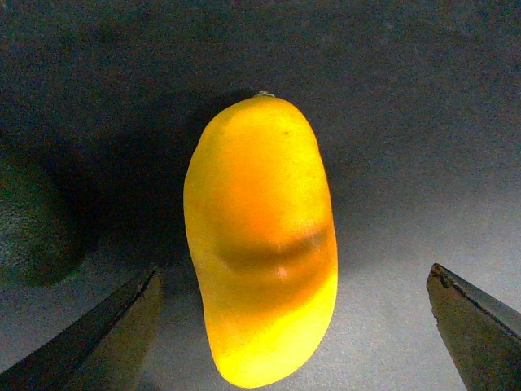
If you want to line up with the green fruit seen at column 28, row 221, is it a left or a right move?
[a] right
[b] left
[b] left
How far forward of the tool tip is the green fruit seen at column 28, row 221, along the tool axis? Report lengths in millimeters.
24 millimeters
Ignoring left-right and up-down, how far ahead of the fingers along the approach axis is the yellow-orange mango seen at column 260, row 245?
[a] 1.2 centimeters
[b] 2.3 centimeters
[a] 1.2 centimeters
